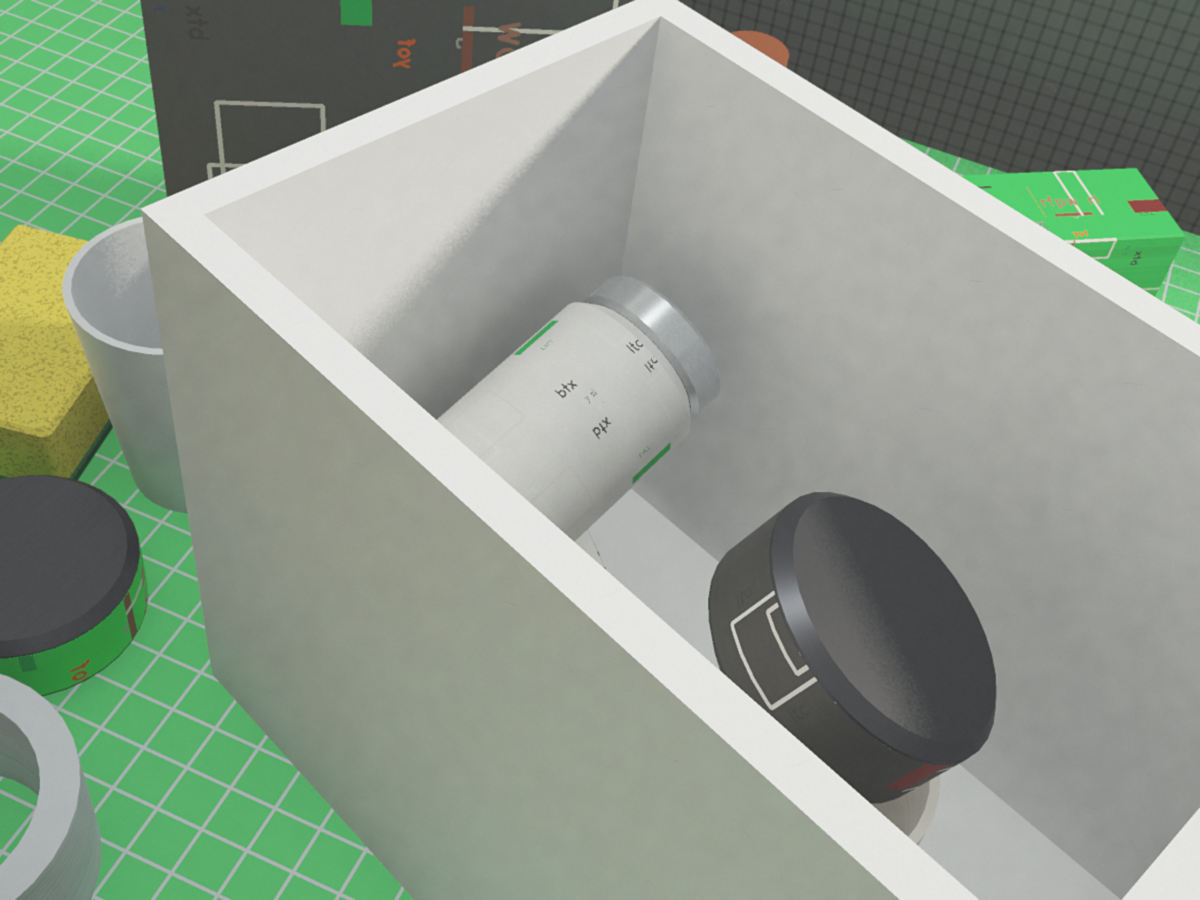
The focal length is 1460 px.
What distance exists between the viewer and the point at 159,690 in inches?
21.39

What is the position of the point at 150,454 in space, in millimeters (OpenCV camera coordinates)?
(-175, 2, 571)

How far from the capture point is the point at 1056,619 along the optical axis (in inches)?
18.97

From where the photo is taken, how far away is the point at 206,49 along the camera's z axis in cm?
59.9

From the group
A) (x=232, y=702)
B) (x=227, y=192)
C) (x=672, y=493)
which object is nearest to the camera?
(x=227, y=192)

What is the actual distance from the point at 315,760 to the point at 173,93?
0.29 m

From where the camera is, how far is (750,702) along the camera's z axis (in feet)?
1.00

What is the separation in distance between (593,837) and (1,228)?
0.49 m

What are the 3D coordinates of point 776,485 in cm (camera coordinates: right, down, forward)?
(6.7, 1.4, 55.7)

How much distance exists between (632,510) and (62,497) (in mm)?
229

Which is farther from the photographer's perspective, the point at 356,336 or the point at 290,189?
the point at 356,336

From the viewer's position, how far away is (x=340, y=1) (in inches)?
23.17

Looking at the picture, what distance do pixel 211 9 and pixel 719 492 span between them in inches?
11.05

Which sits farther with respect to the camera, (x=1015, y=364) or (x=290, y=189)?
(x=1015, y=364)

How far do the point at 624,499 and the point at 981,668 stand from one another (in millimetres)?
237

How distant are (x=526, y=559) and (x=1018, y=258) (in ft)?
0.62

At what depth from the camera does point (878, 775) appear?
1.270 ft

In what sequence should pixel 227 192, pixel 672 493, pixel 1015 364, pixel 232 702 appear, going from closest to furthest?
1. pixel 227 192
2. pixel 1015 364
3. pixel 232 702
4. pixel 672 493

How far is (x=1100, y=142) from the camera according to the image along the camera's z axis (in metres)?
0.90

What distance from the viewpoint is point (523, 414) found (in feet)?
1.55

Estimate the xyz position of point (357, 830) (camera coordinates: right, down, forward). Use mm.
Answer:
(-84, 132, 509)

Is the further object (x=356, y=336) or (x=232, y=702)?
(x=232, y=702)

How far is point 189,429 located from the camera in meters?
0.44
